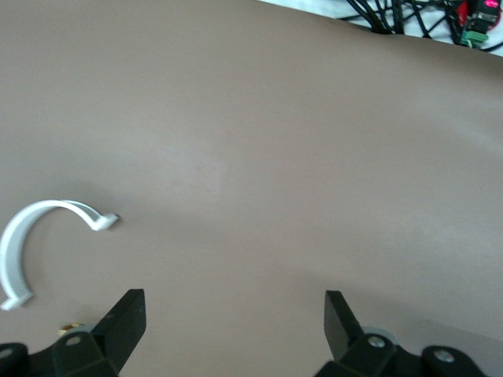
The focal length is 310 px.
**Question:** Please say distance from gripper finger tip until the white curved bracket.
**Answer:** 42.4cm from the fingertips.

